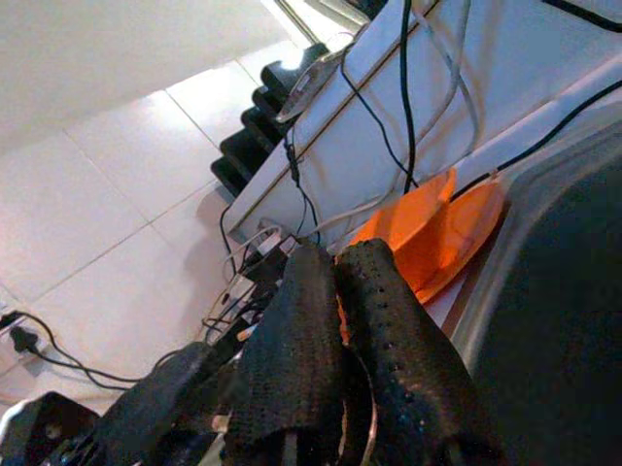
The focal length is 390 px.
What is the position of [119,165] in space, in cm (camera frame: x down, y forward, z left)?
(-14.2, 85.9, 42.7)

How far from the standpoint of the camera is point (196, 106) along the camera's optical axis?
100.2cm

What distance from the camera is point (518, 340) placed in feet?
0.875

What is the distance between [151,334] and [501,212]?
0.689 m

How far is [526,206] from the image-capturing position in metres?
0.348

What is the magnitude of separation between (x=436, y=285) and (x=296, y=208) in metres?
0.444

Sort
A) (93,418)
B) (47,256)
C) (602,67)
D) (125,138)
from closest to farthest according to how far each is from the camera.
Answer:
(93,418)
(602,67)
(47,256)
(125,138)

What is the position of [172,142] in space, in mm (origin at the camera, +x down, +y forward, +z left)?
(-211, 937, 335)

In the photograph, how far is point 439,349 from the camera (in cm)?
6.2

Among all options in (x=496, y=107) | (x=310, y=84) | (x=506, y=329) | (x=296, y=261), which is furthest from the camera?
(x=310, y=84)

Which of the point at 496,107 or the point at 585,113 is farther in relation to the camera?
the point at 496,107

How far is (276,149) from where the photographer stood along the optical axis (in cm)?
66.1

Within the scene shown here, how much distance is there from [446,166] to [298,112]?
8.86 inches

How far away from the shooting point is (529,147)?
0.432 meters

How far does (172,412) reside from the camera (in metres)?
0.169

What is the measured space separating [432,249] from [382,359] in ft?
0.967

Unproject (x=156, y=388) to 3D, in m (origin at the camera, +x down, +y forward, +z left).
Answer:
(0.073, 0.177, 0.071)

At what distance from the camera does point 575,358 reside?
0.282m

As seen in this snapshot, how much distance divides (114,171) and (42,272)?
0.256 meters

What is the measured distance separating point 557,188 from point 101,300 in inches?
30.31

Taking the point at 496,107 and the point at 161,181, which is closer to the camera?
the point at 496,107

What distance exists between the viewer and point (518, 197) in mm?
367

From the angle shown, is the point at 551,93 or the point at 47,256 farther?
the point at 47,256
